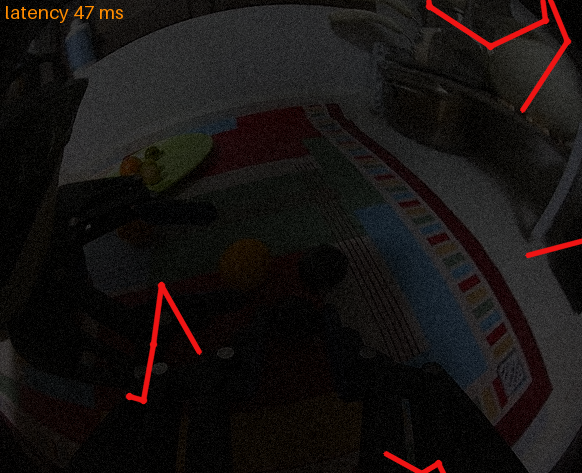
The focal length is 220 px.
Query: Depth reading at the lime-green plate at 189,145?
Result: 298 mm
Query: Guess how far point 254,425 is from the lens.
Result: 92 mm
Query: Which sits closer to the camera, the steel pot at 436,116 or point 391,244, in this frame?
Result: point 391,244
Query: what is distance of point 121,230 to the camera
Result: 160 mm
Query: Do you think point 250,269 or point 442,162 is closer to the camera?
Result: point 250,269
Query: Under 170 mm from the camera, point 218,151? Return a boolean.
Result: false
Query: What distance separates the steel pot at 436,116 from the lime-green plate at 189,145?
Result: 386 mm
